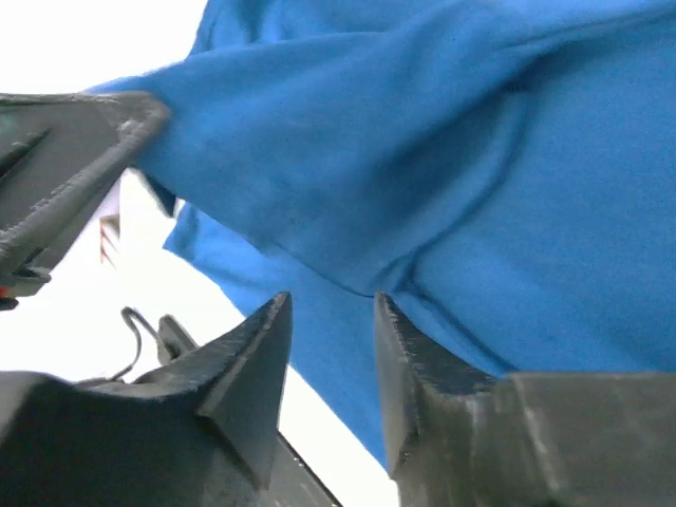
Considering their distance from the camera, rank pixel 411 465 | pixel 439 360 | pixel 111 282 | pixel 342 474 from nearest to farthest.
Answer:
pixel 411 465
pixel 439 360
pixel 342 474
pixel 111 282

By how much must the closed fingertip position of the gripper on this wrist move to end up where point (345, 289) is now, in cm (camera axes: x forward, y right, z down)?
(10.6, 0.5, 0.5)

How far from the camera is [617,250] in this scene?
0.16 m

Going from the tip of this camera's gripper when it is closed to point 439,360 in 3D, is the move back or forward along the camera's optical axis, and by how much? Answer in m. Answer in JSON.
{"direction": "back", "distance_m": 0.063}

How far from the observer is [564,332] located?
0.18 m

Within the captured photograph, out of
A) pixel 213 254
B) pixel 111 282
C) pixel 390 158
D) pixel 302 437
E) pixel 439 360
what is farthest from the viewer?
pixel 111 282

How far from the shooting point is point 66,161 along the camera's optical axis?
0.472ft

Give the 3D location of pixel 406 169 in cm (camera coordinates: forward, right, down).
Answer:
(20.6, 3.0, -4.1)

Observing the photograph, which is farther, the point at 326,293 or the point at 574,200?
the point at 326,293

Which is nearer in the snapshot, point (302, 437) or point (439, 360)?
point (439, 360)

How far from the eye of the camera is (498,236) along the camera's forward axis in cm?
18.8

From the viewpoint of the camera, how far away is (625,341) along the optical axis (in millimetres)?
161

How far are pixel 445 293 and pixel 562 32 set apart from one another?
12.3 cm

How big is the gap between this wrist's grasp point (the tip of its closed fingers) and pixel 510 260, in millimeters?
89

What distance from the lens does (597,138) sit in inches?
6.12

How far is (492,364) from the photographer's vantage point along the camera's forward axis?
20.0 centimetres

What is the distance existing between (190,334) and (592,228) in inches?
15.45

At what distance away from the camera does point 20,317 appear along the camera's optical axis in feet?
1.84

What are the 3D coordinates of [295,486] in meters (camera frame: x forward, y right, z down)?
(0.344, -0.043, 0.196)

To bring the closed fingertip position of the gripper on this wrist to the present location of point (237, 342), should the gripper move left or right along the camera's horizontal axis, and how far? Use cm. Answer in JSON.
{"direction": "left", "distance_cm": 2.0}

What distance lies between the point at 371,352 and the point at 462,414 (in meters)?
0.21

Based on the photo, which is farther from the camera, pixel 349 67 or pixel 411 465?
pixel 349 67

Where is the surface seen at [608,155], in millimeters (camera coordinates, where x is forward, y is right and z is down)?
(154, 98, -36)

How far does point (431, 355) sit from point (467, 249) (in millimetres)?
120

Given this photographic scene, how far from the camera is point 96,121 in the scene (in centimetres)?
14.9

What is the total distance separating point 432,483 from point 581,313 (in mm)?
138

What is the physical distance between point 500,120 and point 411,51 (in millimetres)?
51
